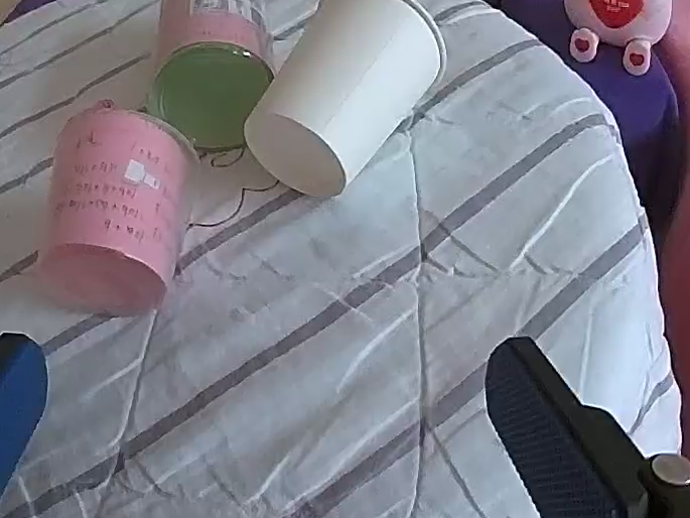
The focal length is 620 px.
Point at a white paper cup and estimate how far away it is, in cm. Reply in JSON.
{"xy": [372, 53], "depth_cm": 26.8}
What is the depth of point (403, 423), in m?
0.20
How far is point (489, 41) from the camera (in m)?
0.35
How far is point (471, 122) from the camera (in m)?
0.30
